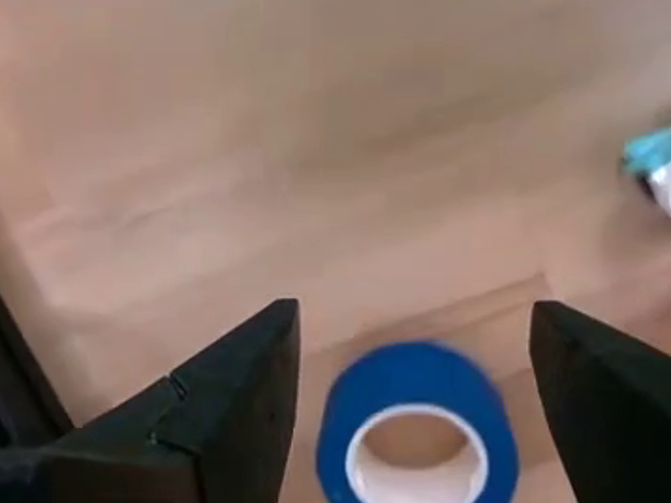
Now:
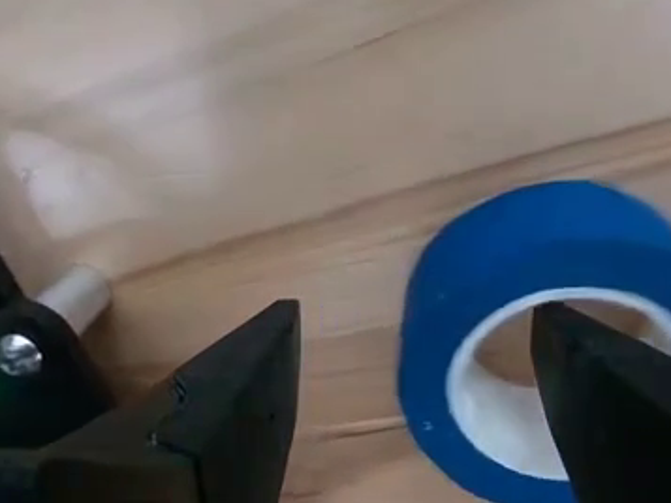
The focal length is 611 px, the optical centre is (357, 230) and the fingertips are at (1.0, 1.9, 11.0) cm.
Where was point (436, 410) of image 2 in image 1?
[341, 483]
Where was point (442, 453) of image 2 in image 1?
out of view
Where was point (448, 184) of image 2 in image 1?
[342, 348]
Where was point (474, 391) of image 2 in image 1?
[367, 471]
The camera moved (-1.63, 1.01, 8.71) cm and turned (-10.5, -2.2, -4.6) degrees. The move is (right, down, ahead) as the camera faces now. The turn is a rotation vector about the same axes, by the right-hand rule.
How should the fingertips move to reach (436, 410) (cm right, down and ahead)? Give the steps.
In image 1: (341, 483)
Lens distortion: small
Corrected for the turn = (341, 483) rotated by (10.5, 2.2, 4.6) degrees = (350, 359)
Disparity in x = 350 − 436 = -86 px
Pixels from centre = 350 − 357 = -7 px
Depth = (focal length × move right − pixels from centre × move ahead) / disparity = (611 × (-1.63) − (-7) × 8.71) / (-86) = (-995.93 − (-60.97)) / (-86) = -934.96 / (-86) = 10.9 cm
Right of the camera = (x − centre x) × depth / focal length = (436 − 357) × 10.9 / 611 = 1.4 cm
Down from the camera = (y − centre y) × depth / focal length = (410 − 230) × 10.9 / 611 = 3.2 cm
From the fingertips = (right, down, depth) − fingertips = (1.4, 3.2, 10.9) − (1.0, 1.9, 11.0) = (0.4, 1.3, -0.1) cm
Is that point where the fingertips would close? maybe
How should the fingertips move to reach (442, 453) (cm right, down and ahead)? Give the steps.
In image 1: out of view, so can't triangulate
Estimated depth ≈ 11.8 cm
Right of the camera = (x − centre x) × depth / focal length = (442 − 357) × 11.8 / 611 = 1.6 cm
Down from the camera = (y − centre y) × depth / focal length = (453 − 230) × 11.8 / 611 = 4.3 cm
From the fingertips = (right, down, depth) − fingertips = (1.6, 4.3, 11.8) − (1.0, 1.9, 11.0) = (0.6, 2.4, 0.8) cm
Is that point where the fingertips would close? no
